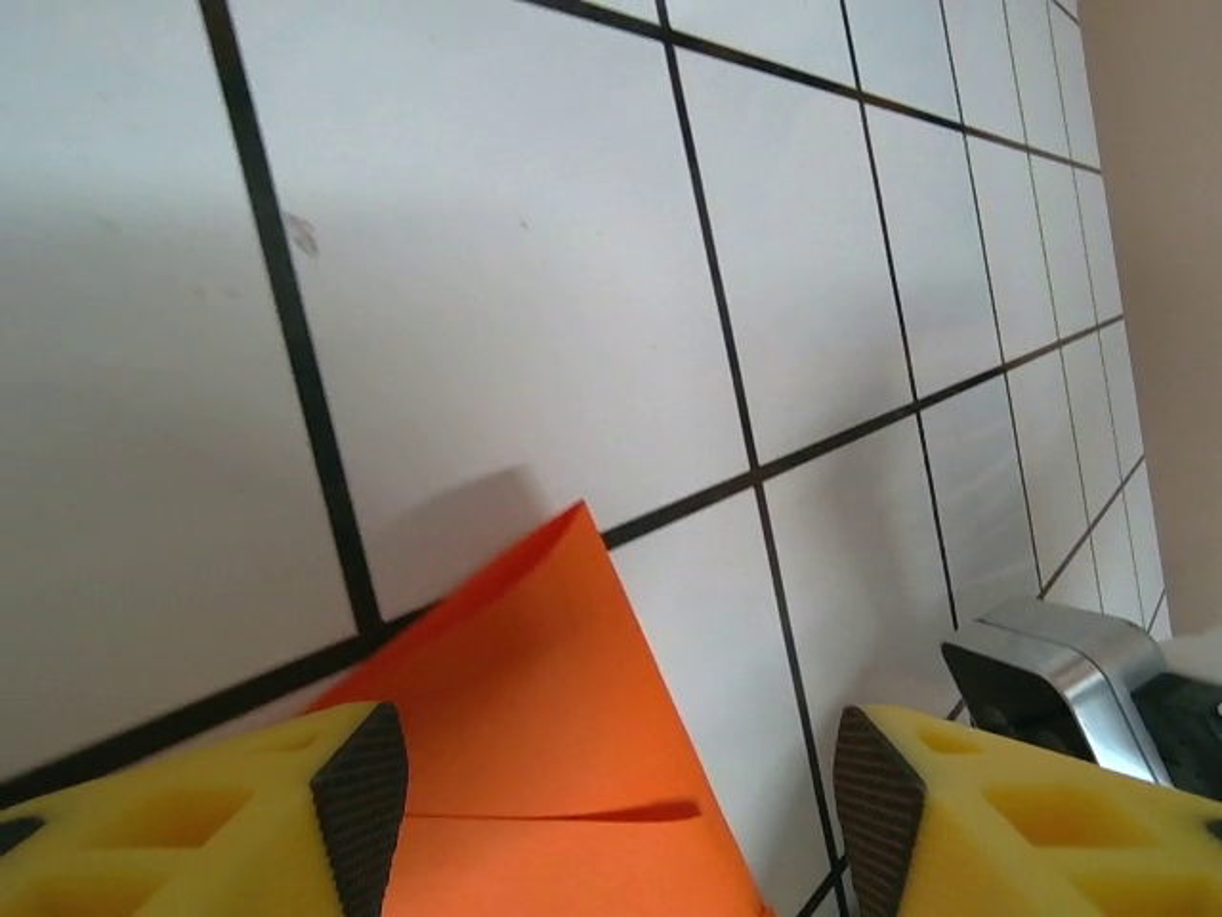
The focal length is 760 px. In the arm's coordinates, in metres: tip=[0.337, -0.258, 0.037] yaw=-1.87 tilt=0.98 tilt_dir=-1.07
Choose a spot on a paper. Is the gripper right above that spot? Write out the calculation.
Paper: at (545, 709)
Going straight down, the gripper lands at: (482, 714)
Gap right in the picture ≈ 0.012 m
Gap up in the picture ≈ -0.001 m
Picture right, in the arm's axes = (cos(yaw), sin(yaw)) = (cos(-1.87), sin(-1.87)) = (-0.295, -0.956)
Picture up, in the arm's axes = (-sin(yaw), cos(yaw)) = (0.956, -0.295)
Move = gap right × picture right + gap up × picture up = 0.012 × (-0.295, -0.956) + (-0.001) × (0.956, -0.295) = (-0.004, -0.011) m
New position = tip + move = (0.337, -0.258) + (-0.004, -0.011) = (0.333, -0.269) m
Distance to move = √((-0.004)² + (-0.011)²) = 0.012 m
Lined up (within 0.02 m)? 0.012 < 0.02, so yes
